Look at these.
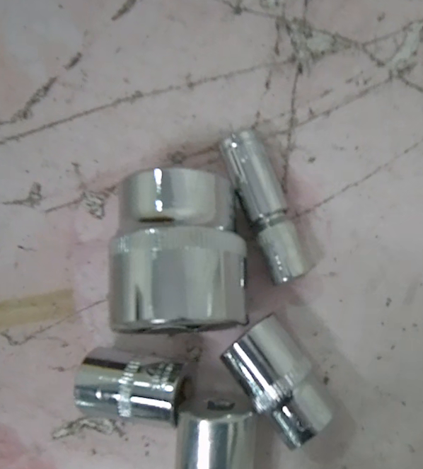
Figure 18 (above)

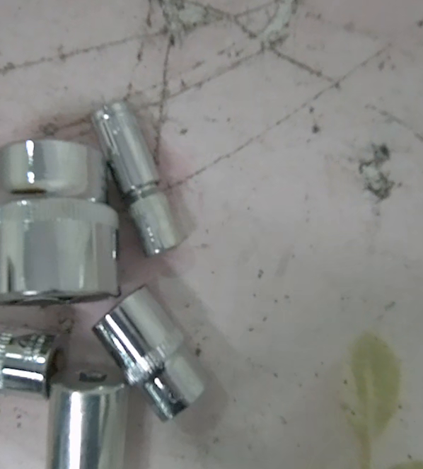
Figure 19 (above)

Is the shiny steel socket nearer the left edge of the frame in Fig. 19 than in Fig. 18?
Yes.
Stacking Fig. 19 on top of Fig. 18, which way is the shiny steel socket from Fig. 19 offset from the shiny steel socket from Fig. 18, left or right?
Left.
